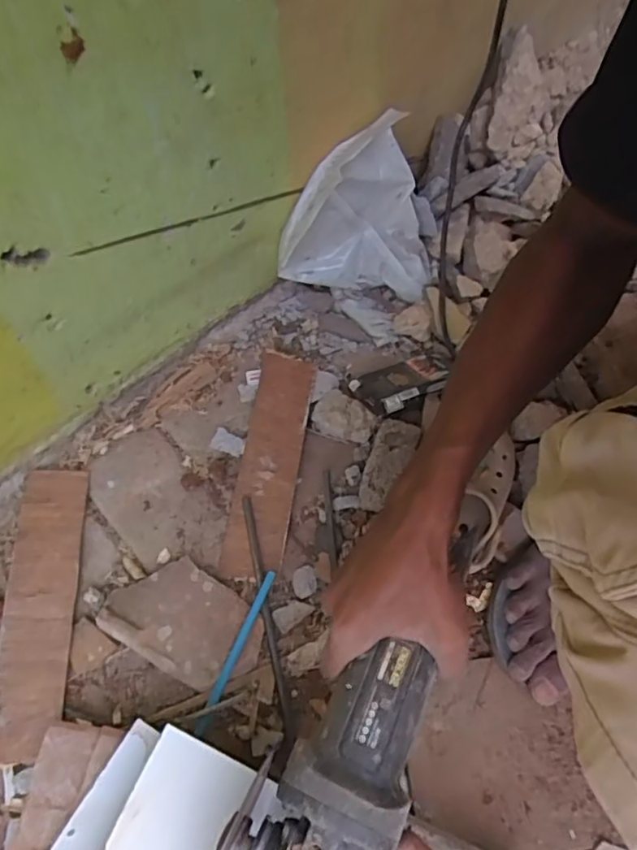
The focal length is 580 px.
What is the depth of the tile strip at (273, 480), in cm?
61.1
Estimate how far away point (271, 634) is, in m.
0.544
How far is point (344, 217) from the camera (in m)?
0.590
